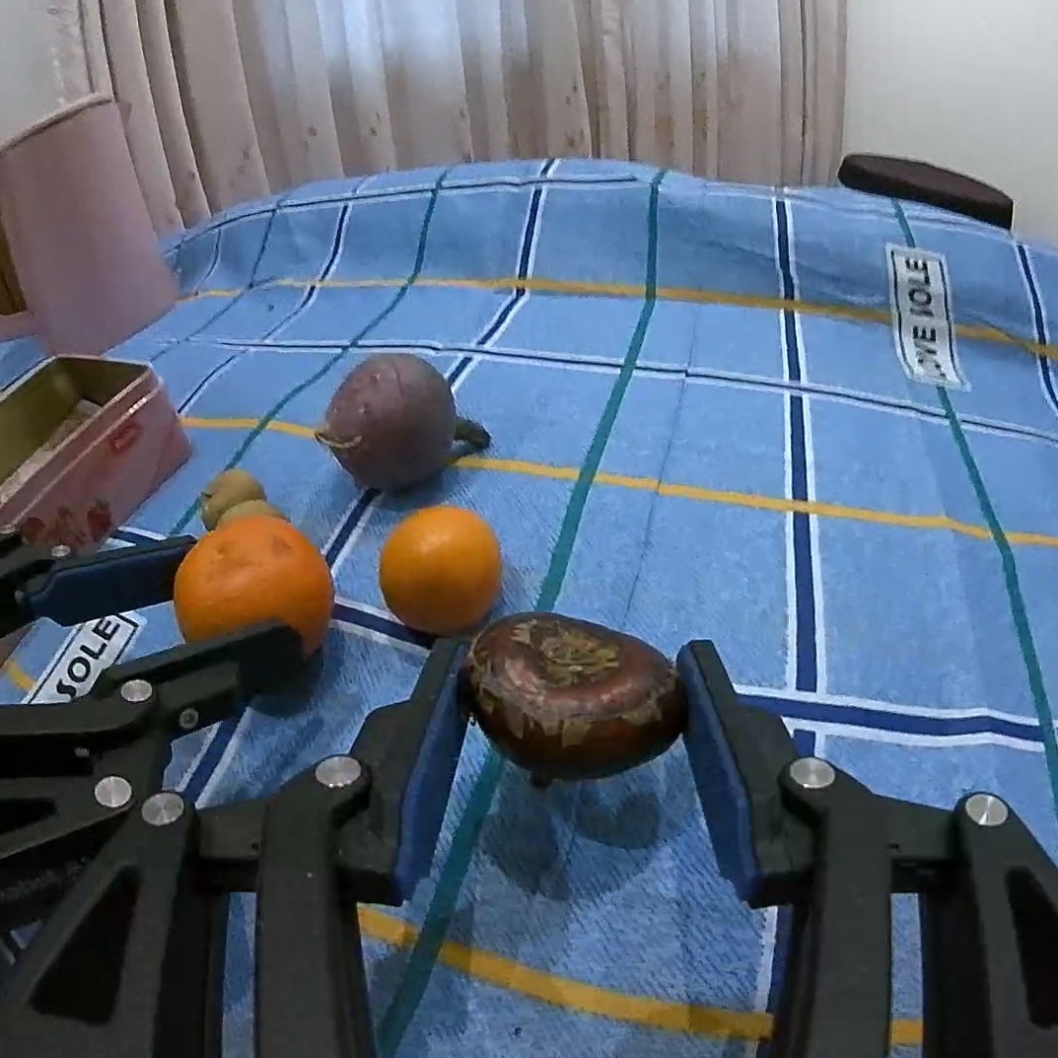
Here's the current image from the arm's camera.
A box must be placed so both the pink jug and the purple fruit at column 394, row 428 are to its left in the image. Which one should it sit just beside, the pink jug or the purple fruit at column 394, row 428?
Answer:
the purple fruit
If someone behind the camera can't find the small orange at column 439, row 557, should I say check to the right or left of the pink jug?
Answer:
right
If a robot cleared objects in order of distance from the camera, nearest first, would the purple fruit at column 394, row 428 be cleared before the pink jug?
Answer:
yes
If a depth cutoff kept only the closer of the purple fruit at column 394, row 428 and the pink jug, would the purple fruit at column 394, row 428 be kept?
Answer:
yes
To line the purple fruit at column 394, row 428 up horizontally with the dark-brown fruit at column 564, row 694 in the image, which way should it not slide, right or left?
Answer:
left
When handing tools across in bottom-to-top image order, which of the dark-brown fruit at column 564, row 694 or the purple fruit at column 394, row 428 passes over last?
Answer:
the purple fruit
